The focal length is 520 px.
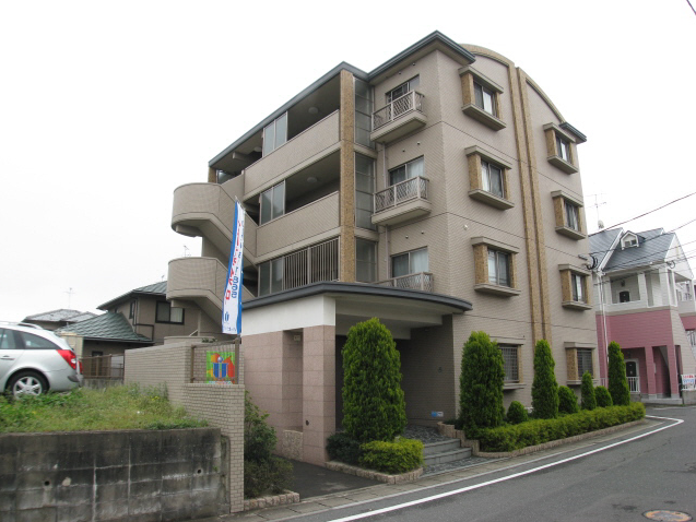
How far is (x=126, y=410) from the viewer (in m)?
10.1

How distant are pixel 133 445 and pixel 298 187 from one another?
14.6m

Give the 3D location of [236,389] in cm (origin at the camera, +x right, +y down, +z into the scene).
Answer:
(-191, 220, 895)

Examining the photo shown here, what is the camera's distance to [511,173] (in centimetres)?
1995

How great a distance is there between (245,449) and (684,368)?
28.0 meters

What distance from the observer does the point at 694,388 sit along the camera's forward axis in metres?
27.9

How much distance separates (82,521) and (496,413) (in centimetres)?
1005

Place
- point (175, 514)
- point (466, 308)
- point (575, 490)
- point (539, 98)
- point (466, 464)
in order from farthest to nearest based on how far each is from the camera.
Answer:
point (539, 98)
point (466, 308)
point (466, 464)
point (575, 490)
point (175, 514)

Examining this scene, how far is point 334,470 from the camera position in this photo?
1170cm

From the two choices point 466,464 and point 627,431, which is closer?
point 466,464

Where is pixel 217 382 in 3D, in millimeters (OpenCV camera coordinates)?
(-2468, 2312, 9893)

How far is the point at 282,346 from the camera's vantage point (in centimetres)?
1397

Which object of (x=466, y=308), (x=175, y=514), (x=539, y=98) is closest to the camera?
(x=175, y=514)

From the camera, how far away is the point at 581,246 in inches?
911

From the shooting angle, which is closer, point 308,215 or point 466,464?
point 466,464

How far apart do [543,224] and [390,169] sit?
23.0ft

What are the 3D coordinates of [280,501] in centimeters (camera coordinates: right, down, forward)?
(-115, 411, 888)

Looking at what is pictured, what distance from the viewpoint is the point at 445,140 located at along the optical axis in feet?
55.6

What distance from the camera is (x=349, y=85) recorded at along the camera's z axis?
60.9 feet

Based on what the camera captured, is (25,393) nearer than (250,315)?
Yes

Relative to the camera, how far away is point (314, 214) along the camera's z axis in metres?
18.5

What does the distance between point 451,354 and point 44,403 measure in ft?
34.3

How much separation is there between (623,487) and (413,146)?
11918mm
